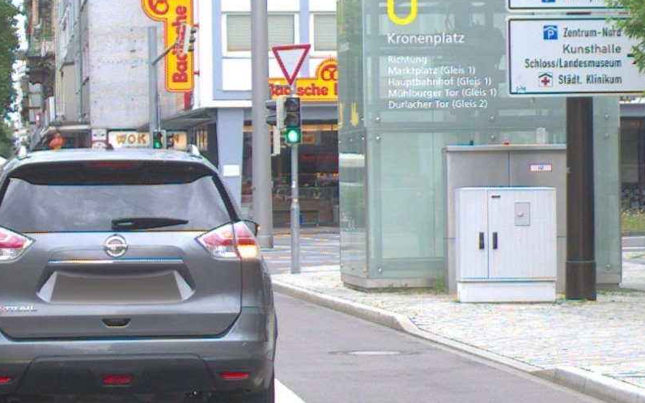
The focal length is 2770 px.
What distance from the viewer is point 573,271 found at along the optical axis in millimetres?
32290

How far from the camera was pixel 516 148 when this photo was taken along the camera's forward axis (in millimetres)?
36182

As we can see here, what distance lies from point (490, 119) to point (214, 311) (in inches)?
862

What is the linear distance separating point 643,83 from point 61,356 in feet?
63.7

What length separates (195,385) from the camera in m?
14.4

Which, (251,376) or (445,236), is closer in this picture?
(251,376)

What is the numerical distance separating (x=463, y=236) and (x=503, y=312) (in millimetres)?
5167

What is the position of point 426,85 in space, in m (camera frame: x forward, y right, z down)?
(36.00, 1.36, -1.49)

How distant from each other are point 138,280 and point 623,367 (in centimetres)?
870

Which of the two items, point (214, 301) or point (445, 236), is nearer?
point (214, 301)

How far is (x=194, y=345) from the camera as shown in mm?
14355

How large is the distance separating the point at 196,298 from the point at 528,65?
875 inches

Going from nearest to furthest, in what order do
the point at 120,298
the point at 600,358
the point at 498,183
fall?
the point at 120,298, the point at 600,358, the point at 498,183

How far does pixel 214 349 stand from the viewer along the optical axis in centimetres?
1441

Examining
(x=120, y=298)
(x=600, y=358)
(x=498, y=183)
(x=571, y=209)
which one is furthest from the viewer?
(x=498, y=183)

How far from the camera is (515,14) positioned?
36.1 meters

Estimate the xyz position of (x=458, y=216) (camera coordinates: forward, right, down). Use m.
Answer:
(36.02, 1.77, 0.19)

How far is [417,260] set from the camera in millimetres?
36007

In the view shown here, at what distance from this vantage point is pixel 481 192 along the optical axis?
35.0 metres

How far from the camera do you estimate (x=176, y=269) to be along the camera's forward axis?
47.2 ft

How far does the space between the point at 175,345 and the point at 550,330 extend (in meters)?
13.6

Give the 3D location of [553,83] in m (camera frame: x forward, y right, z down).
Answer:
(32.92, 2.75, -1.39)
